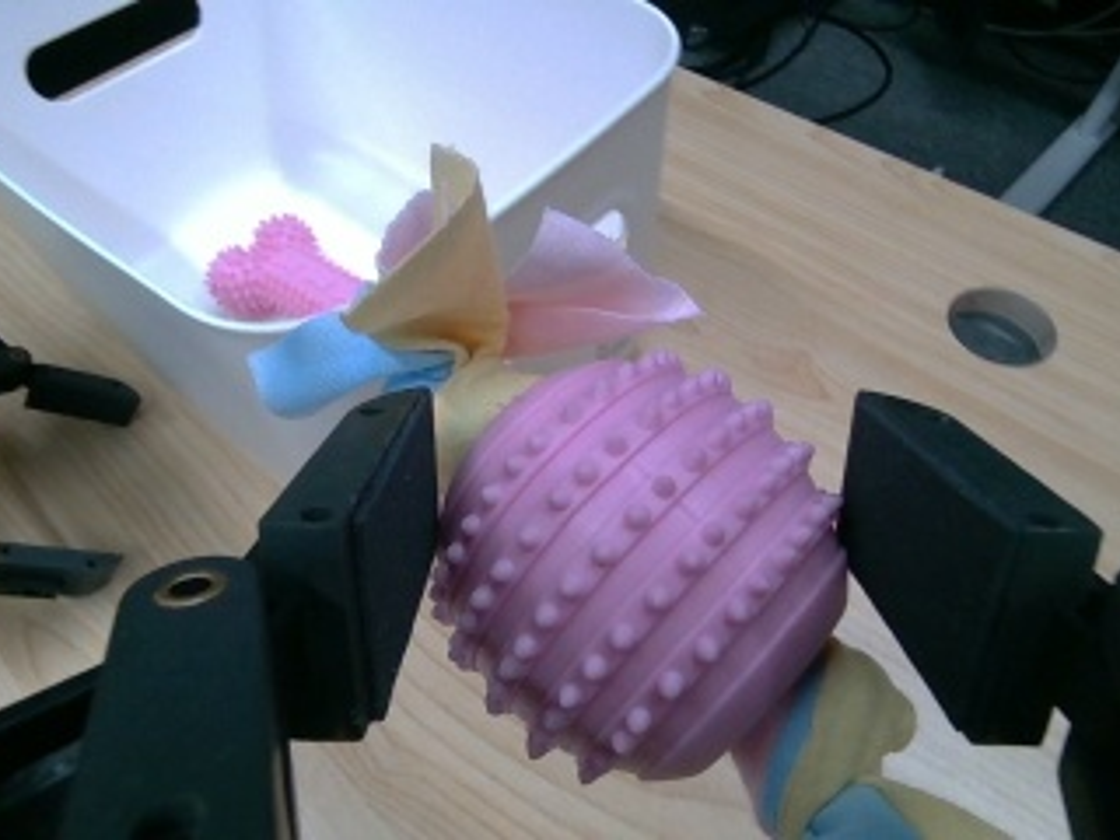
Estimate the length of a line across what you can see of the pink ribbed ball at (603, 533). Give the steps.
Actual size ≈ 4.4 cm
Endpoints: (493, 423), (773, 703)
Size in the image = sqrt((773 - 493)^2 + (703 - 423)^2) = 396 px
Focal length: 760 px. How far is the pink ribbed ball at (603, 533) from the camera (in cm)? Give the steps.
Depth = focal length * actual size / size in the image = 760 * 4.4 / 396 = 8.4 cm
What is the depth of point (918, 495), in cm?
7.9
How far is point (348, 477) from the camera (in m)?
0.073
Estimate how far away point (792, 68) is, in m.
1.625
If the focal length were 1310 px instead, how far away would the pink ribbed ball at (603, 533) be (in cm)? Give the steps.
Depth = focal length * actual size / size in the image = 1310 * 4.4 / 396 = 14.6 cm
